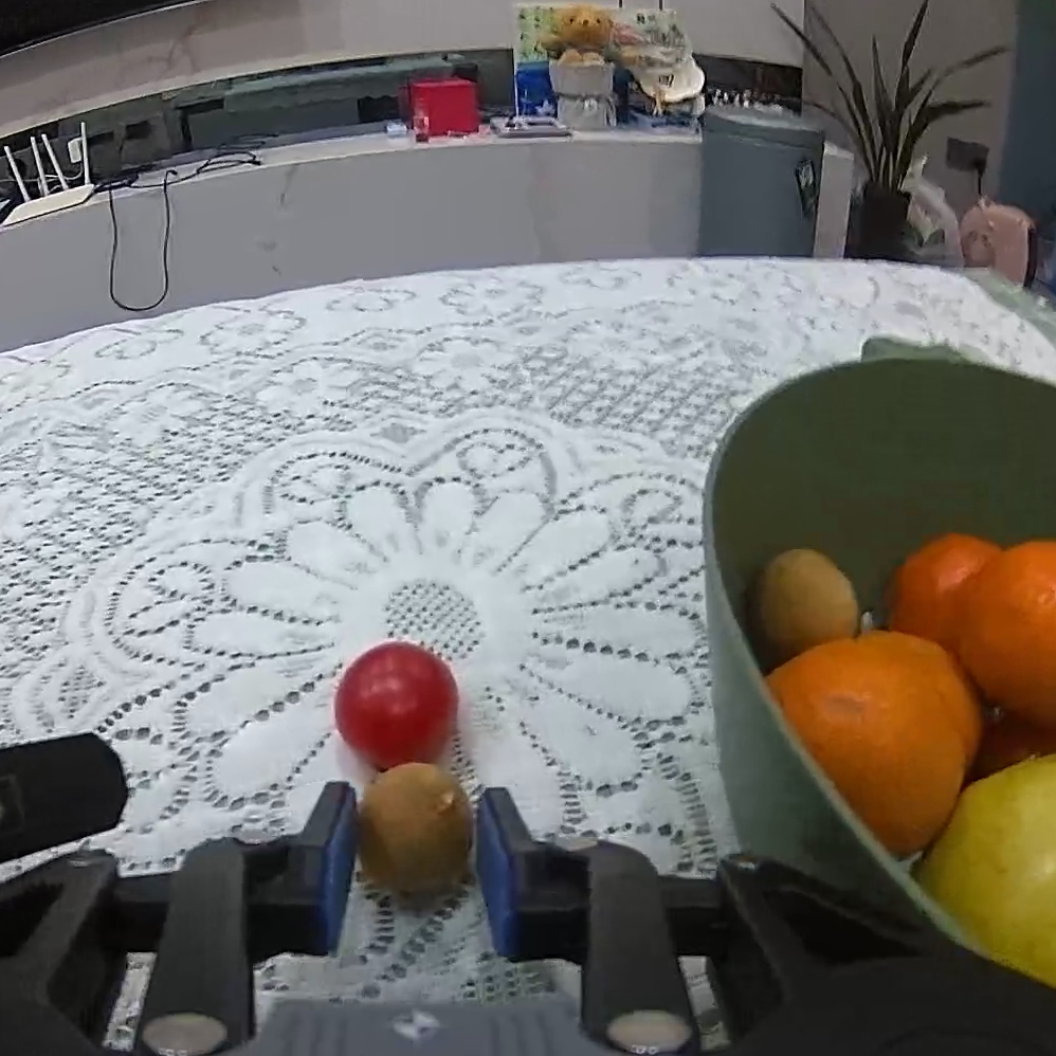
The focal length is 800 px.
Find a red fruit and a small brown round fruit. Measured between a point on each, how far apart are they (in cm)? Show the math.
Red fruit: at (398, 696), depth ≈ 18.8 cm
Small brown round fruit: at (416, 815), depth ≈ 14.5 cm
Offset in the image plane ≈ 1.9 cm
Depth offset = 18.8 − 14.5 = 4.3 cm
Straight-line distance = √(offset in the image plane² + depth offset²) = √(1.9² + 4.3²) = 4.7 cm
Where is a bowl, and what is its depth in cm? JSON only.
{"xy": [862, 461], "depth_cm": 18.3}
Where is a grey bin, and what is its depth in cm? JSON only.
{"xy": [762, 161], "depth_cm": 121.7}
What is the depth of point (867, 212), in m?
1.523
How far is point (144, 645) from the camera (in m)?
0.241
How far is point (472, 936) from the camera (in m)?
0.163
